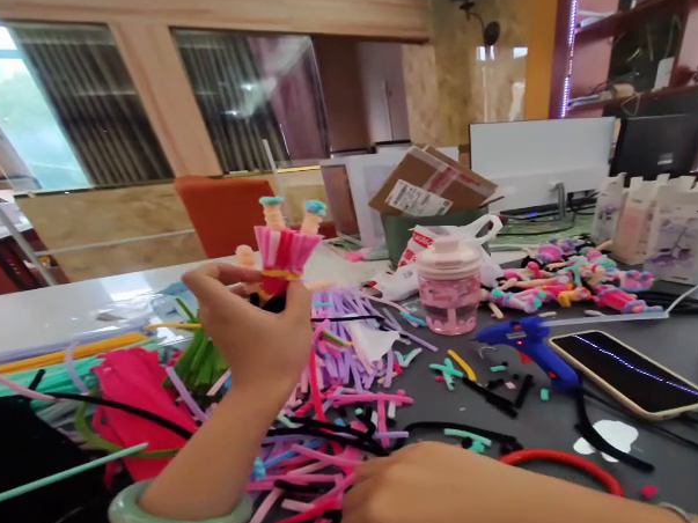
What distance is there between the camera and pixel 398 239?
832 millimetres

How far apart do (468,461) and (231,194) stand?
4.221ft

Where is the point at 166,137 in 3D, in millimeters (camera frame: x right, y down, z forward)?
(-1150, -1047, 2611)

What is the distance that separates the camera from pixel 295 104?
480.7 cm

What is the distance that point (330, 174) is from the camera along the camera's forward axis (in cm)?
123.1

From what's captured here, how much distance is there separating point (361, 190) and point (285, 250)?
773mm

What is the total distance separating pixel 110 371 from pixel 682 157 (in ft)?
7.143

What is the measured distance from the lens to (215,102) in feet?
8.823

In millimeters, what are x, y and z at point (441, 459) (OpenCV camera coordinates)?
(55, 157, 200)

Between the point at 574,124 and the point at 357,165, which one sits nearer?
the point at 357,165

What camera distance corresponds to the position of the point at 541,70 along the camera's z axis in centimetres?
212.1

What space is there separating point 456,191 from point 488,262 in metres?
0.216

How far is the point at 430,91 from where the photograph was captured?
2.978 metres

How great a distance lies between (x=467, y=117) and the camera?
2.809m

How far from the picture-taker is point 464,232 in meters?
0.660

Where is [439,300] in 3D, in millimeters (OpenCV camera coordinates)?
(124, 71, 481)

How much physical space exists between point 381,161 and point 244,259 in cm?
78.7

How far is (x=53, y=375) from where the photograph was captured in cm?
52.6

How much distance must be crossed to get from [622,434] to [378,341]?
28.8cm
